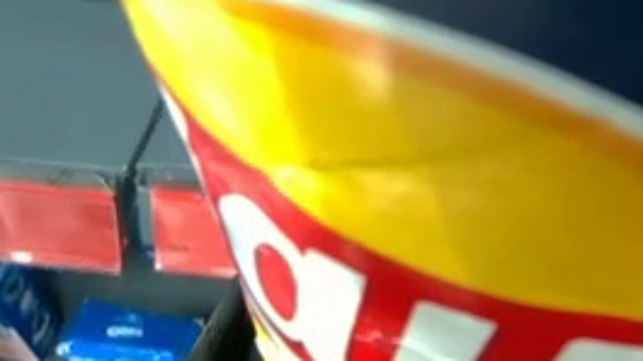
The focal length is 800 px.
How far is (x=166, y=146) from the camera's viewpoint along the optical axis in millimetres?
382

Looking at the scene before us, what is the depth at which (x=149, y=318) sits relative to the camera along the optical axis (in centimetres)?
64.9

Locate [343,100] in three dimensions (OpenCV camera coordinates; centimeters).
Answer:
(0.1, -0.4, 4.4)

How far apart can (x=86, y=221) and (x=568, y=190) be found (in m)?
0.364

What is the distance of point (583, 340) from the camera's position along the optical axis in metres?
0.052

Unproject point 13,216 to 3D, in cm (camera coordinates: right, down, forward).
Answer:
(-13.6, 1.6, 39.5)

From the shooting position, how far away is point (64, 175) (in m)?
0.381

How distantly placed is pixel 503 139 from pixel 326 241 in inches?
0.60

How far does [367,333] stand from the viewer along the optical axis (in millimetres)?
57

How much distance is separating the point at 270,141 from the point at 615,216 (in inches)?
0.82

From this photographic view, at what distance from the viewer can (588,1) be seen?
3.6cm

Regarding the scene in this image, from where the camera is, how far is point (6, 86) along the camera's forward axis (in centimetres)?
42.0

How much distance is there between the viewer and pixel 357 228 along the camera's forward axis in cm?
5.1

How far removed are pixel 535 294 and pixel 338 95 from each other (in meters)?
0.018

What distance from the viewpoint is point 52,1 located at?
1.513 ft

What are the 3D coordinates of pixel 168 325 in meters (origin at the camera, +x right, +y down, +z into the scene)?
(-0.111, 0.110, 0.642)
